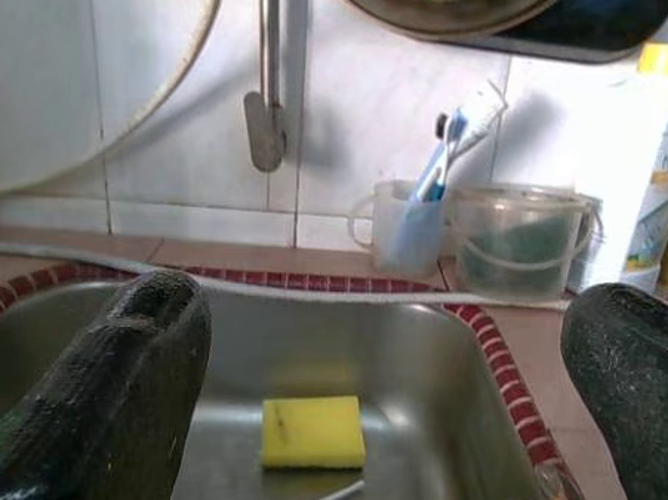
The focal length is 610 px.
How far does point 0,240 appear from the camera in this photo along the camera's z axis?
0.58 metres

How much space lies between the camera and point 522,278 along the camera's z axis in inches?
19.71

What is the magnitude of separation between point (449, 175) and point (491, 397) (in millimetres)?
242

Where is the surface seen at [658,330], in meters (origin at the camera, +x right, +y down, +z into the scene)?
(0.044, 0.011, 0.079)

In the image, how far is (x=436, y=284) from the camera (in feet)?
1.81

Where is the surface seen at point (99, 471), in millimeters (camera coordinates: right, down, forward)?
(-24, 23, 60)

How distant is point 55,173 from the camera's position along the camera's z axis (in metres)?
0.58

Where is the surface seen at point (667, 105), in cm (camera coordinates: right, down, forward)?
(26.7, -11.6, 46.6)

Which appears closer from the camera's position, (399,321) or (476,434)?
(476,434)

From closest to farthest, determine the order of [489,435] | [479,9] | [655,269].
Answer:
[489,435], [479,9], [655,269]

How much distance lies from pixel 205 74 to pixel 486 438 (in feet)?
1.32

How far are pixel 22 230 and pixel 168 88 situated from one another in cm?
22.1

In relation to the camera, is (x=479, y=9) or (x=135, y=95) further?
(x=135, y=95)

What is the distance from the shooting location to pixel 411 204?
0.53 metres

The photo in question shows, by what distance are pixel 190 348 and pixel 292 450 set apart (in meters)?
0.48

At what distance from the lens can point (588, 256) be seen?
53.4cm

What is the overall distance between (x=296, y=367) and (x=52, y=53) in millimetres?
370

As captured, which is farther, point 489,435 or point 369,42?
point 369,42

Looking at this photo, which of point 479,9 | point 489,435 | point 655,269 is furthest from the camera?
point 655,269

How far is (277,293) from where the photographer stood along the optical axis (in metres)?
0.54

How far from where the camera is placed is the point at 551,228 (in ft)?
1.62

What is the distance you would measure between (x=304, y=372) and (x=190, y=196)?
210 mm

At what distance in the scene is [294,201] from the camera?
23.79 inches
